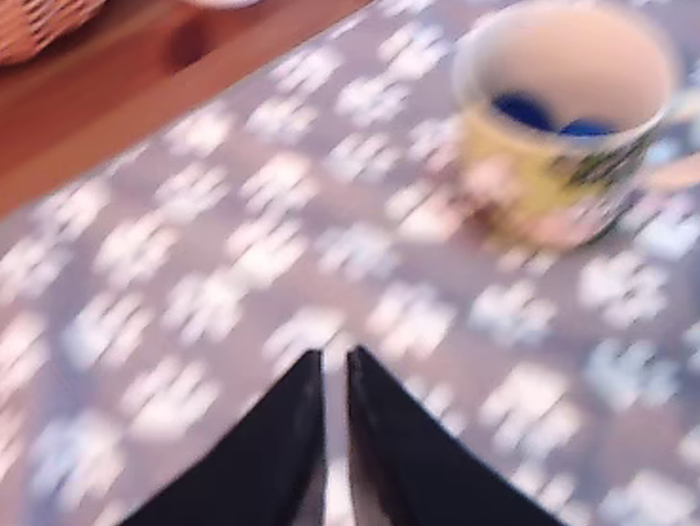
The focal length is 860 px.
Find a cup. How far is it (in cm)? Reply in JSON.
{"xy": [589, 56], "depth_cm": 35.3}
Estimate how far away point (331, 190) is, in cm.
38.4
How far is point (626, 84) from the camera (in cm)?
34.3
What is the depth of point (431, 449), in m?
0.097
